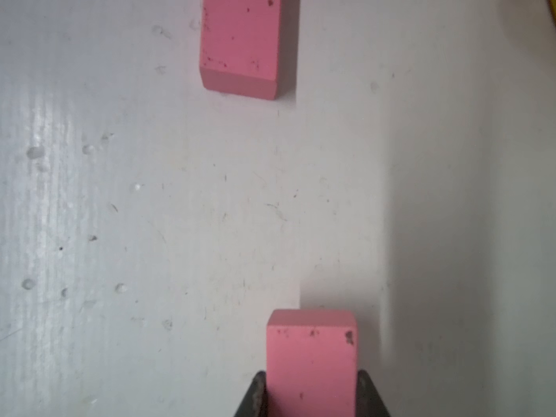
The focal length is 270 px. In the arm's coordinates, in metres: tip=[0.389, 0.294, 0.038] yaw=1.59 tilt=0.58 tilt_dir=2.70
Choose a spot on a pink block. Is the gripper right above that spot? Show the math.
Pink block: pixel (312, 339)
Where the gripper would land: (313, 385)
Gap right in the image ~ -0.004 m
Gap up in the image ~ 0.019 m
Image right, in the arm's axes = (cos(yaw), sin(yaw)) = (cos(1.59), sin(1.59)) = (-0.019, 1.000)
Image up, in the arm's axes = (-sin(yaw), cos(yaw)) = (-1.000, -0.019)
Move = gap right * image right + gap up * image up = -0.004 * (-0.019, 1.000) + 0.019 * (-1.000, -0.019) = (-0.019, -0.004) m
New position = tip + move = (0.389, 0.294) + (-0.019, -0.004) = (0.370, 0.290) m
Distance to move = sqrt((-0.019)**2 + (-0.004)**2) = 0.019 m
Lined up (within 0.02 m)? 0.019 < 0.02, so yes
